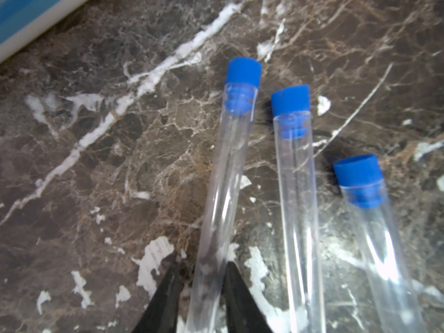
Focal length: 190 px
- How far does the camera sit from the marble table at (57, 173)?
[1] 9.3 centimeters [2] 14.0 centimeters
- 1
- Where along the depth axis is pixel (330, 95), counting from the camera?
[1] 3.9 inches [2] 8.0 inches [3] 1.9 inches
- 1
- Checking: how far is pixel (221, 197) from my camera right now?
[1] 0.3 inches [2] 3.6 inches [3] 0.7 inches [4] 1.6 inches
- 2
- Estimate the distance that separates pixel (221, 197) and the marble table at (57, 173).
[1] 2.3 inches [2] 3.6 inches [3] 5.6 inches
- 2
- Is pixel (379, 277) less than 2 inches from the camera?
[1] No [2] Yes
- 1
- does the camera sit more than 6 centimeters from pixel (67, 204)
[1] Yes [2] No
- 1
